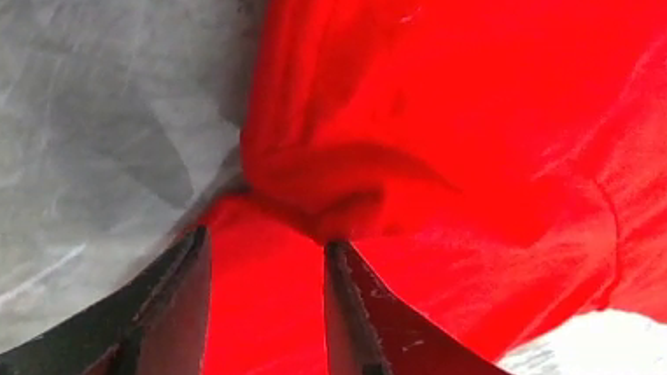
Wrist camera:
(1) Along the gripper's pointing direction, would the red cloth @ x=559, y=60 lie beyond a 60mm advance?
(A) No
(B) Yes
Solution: (A) No
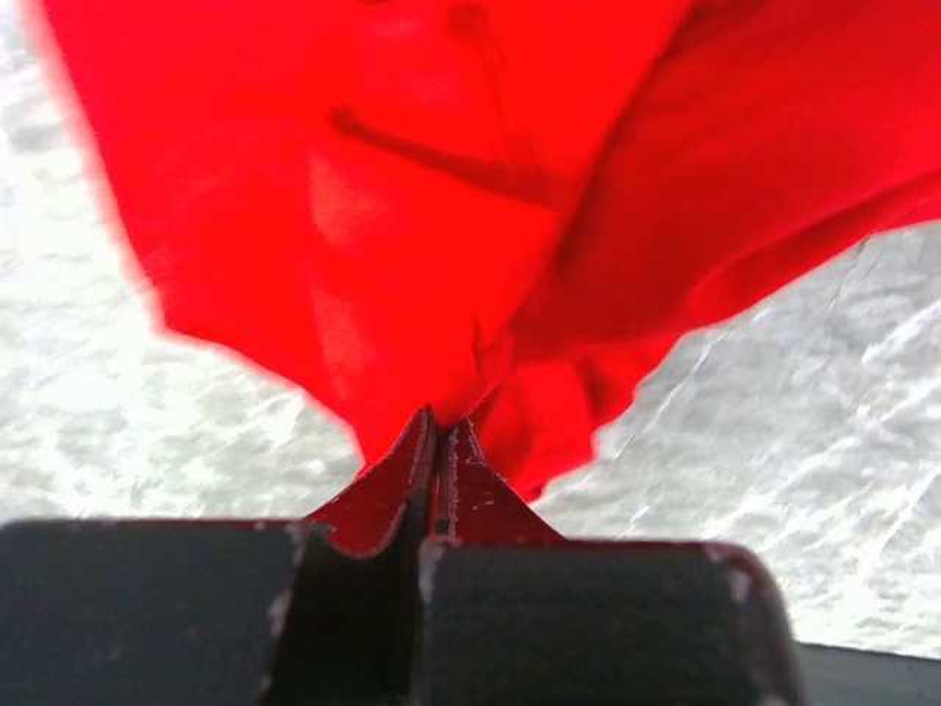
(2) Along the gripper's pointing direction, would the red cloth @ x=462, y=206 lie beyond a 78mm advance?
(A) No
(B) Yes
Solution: (A) No
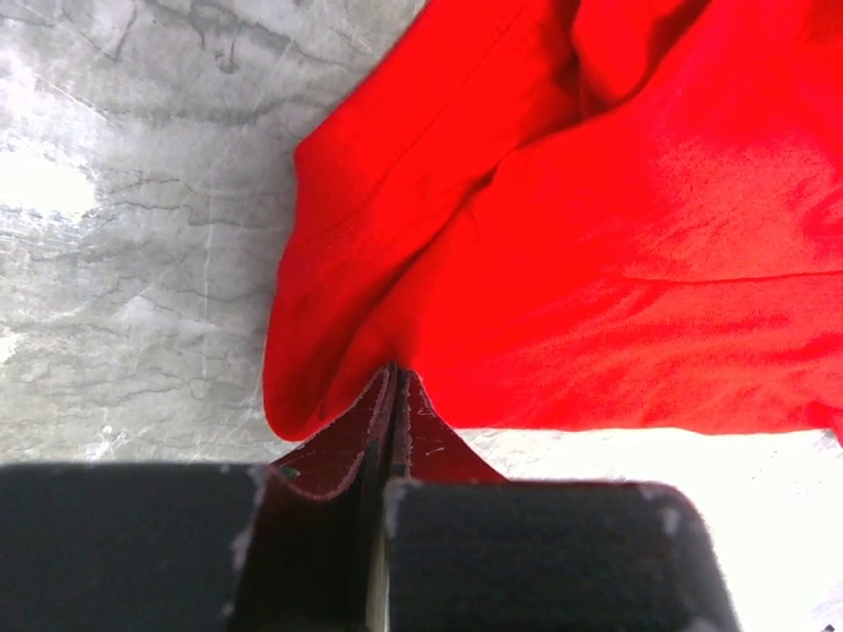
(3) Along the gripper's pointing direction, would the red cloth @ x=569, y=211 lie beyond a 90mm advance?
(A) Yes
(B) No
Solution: (B) No
